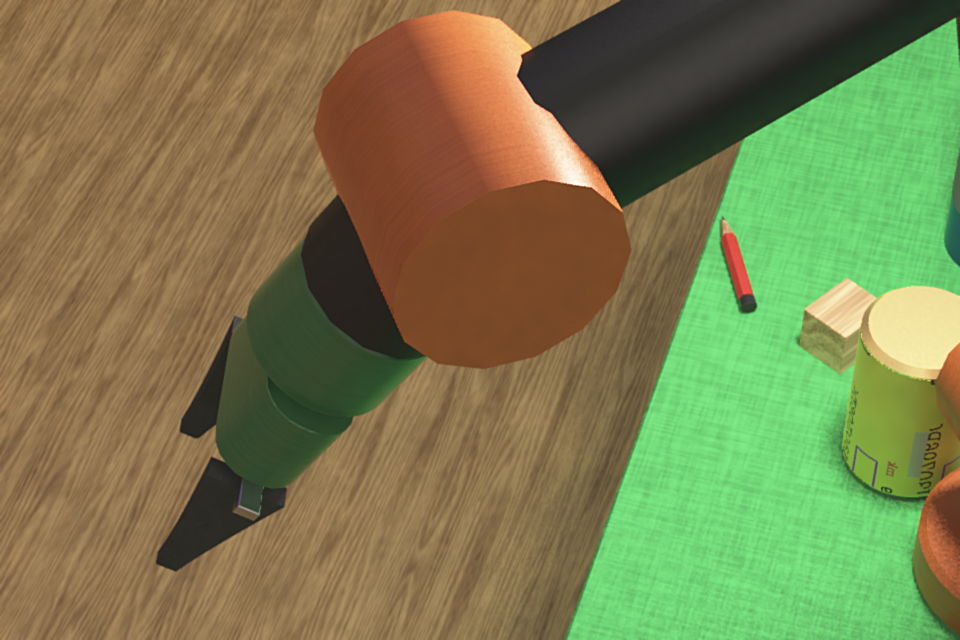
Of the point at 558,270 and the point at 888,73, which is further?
the point at 888,73

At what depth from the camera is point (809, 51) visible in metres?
1.05

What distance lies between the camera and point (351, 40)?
296.2 centimetres

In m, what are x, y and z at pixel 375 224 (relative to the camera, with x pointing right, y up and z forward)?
(-0.040, 0.037, 1.003)

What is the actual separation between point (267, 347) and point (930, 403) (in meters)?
0.52

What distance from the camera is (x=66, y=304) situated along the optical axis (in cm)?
266.3

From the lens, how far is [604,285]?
3.361 ft

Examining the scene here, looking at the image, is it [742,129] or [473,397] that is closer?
[742,129]

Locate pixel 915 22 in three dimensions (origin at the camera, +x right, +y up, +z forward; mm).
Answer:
(179, 122, 1071)

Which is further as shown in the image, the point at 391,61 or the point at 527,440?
the point at 527,440

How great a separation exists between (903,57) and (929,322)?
0.39 metres

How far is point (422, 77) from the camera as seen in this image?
1.01m

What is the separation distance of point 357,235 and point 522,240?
78 millimetres

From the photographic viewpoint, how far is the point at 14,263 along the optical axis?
2.71m

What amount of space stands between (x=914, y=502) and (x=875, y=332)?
119mm

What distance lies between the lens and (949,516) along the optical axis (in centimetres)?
148.6

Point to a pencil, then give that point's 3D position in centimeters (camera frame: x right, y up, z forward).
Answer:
[737,269], at (16.4, 3.2, 166.2)

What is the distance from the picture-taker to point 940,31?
6.057ft
